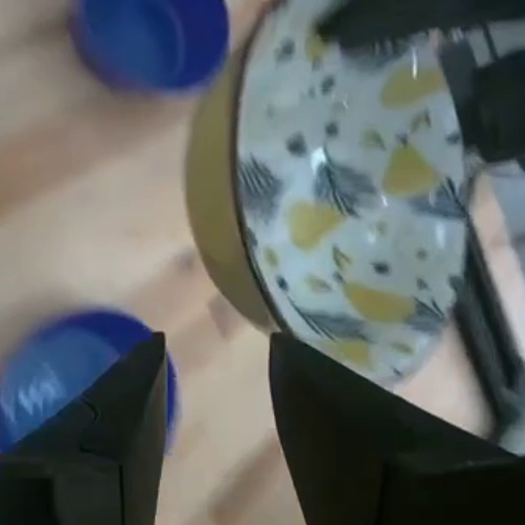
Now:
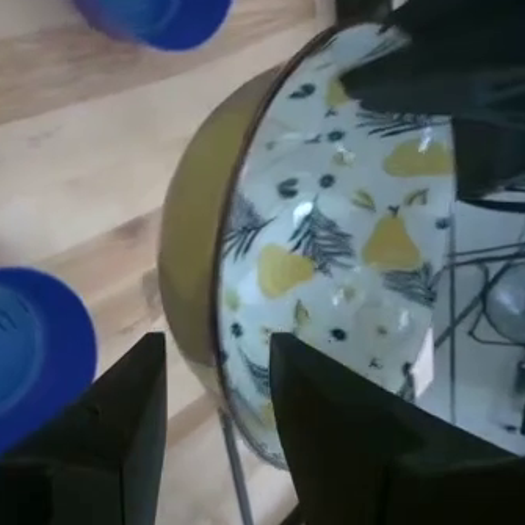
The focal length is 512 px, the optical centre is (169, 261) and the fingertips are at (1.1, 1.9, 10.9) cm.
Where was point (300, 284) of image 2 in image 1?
[332, 231]
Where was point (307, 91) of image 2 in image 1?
[288, 51]
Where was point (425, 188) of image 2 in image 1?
[425, 109]
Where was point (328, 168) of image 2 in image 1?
[329, 117]
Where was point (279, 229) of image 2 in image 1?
[298, 185]
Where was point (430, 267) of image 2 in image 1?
[452, 181]
